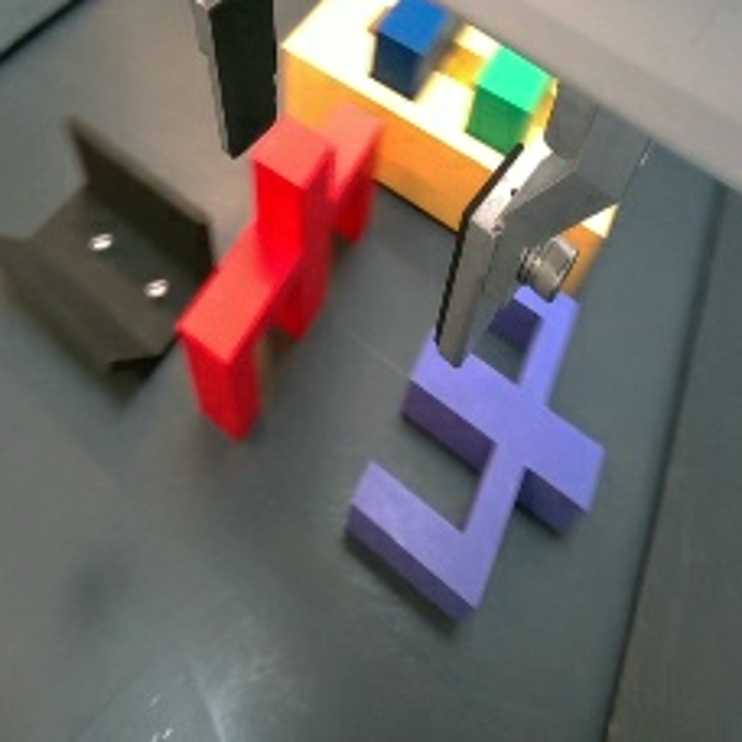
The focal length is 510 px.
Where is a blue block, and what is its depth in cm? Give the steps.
Position in the image: (414, 34)
Edge pixels: (379, 27), (435, 58)
Size in the image = √((435 − 379)² + (58 − 27)²) = 64 px
True size ≈ 4.0 cm
Distance = focal length × true size / size in the image = 510 × 4.0 / 64 = 31.9 cm
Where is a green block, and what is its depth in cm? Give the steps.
Position in the image: (509, 92)
Edge pixels: (475, 86), (533, 115)
Size in the image = √((533 − 475)² + (115 − 86)²) = 65 px
True size ≈ 3.7 cm
Distance = focal length × true size / size in the image = 510 × 3.7 / 65 = 29.0 cm
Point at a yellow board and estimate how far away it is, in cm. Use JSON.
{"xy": [424, 157], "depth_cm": 34.3}
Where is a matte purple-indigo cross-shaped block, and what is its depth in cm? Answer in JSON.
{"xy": [525, 453], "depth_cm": 26.2}
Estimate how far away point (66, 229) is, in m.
0.346
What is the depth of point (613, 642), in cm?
25.3
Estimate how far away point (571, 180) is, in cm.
9.2
